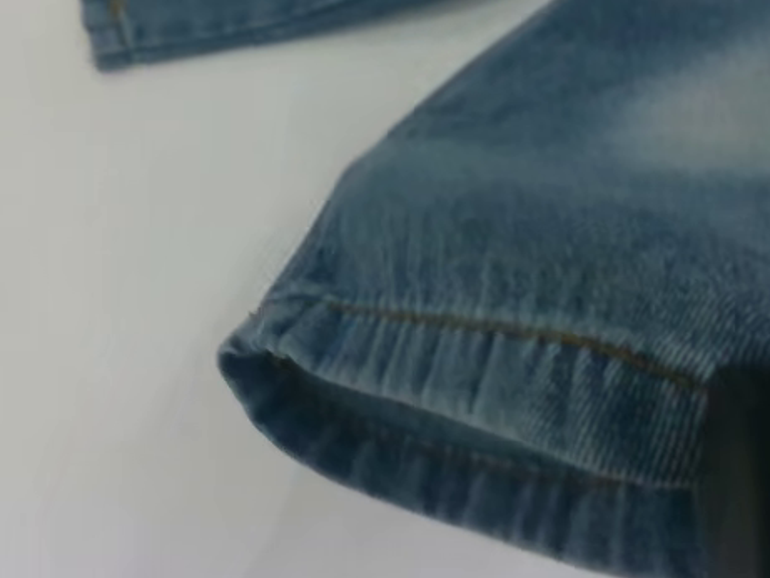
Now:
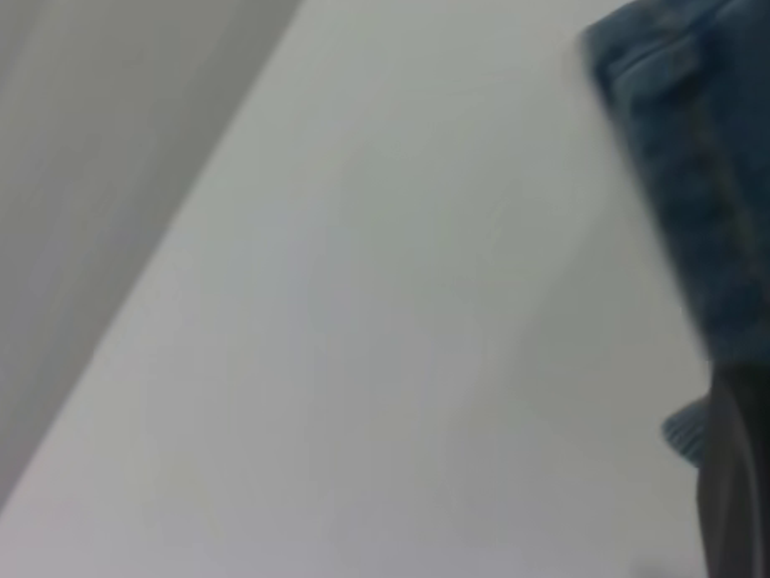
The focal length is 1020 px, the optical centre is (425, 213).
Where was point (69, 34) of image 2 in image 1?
out of view
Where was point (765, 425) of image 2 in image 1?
on the gripper
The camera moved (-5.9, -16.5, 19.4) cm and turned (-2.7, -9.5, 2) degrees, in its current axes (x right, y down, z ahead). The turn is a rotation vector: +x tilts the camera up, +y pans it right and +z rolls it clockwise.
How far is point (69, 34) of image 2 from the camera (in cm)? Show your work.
Match in image 1: out of view, so can't triangulate
Depth ≈ 31.9 cm
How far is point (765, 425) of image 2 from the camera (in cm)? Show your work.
Match in image 1: it moves with the camera, so can't triangulate
Depth ≈ 11.3 cm
